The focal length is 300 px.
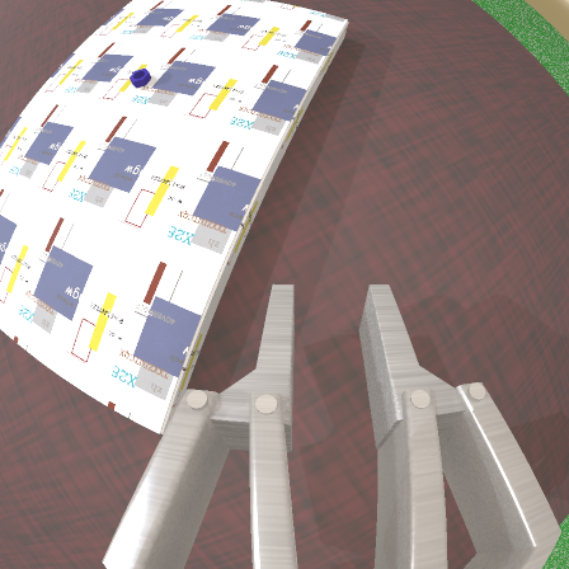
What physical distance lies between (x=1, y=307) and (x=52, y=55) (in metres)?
0.210

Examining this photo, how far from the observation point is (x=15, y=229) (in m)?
0.102

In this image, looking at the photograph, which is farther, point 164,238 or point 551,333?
point 551,333

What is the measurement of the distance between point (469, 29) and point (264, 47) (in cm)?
22.7

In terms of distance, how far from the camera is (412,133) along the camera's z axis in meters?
0.141

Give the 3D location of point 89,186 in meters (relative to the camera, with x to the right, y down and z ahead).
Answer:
(-0.085, -0.041, 0.108)

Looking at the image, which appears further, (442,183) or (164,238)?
(442,183)

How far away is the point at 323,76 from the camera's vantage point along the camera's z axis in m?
0.145

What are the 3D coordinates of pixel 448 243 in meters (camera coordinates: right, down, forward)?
(0.079, -0.019, 0.131)

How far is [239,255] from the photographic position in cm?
12.3

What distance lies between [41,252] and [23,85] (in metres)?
0.175

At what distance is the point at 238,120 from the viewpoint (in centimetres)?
11.7

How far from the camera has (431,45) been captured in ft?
0.534

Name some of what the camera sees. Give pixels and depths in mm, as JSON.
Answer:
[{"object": "nut", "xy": [139, 75], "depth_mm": 118}, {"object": "book", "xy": [139, 189], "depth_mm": 109}]

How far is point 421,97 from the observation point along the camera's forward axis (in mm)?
148

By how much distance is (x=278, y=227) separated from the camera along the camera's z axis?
126 millimetres

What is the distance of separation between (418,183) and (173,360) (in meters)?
0.136
